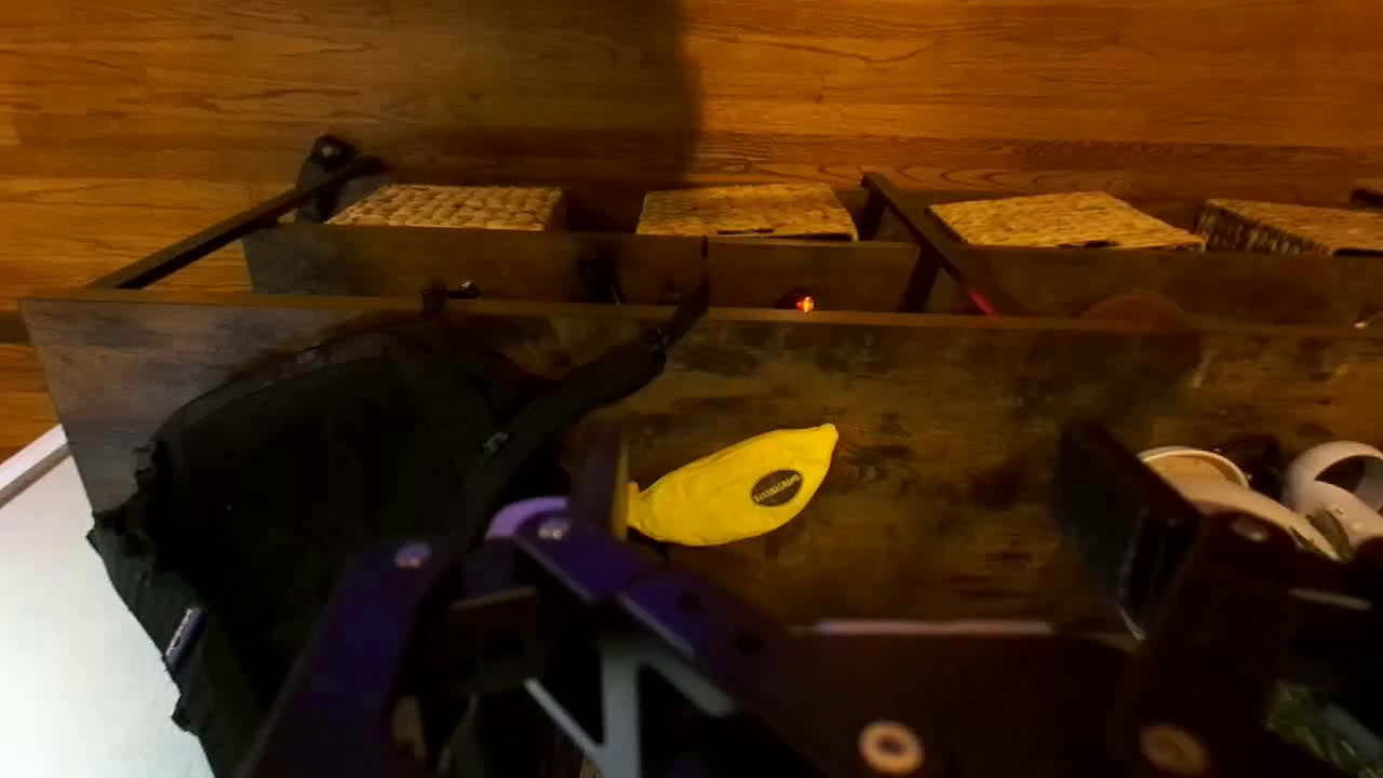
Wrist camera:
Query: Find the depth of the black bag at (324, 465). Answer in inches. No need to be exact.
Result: about 26in
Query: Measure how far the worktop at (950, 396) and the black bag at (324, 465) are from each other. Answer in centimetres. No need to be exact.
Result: about 55cm
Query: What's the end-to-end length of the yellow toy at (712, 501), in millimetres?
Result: about 196mm
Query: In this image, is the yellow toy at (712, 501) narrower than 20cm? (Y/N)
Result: Y
